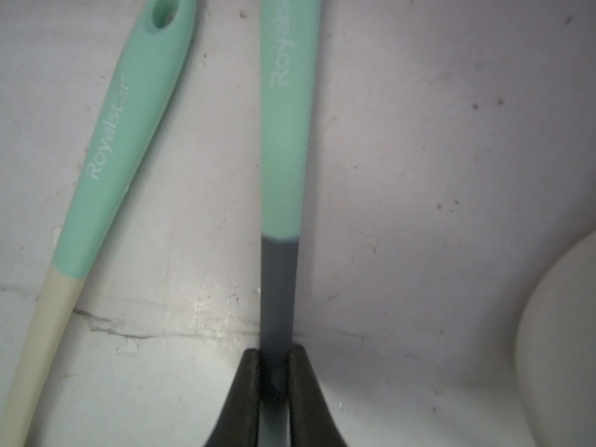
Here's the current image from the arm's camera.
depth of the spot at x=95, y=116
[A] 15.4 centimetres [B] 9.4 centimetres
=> [B]
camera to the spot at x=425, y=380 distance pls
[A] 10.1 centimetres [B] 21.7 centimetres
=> [A]
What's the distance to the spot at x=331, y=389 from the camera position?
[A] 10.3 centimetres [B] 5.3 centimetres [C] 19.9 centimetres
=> [A]
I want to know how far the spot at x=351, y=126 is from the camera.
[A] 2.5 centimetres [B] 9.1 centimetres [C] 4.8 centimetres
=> [B]
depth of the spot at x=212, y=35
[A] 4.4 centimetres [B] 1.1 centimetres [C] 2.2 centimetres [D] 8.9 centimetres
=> [D]
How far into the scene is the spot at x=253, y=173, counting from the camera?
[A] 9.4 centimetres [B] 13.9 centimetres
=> [A]
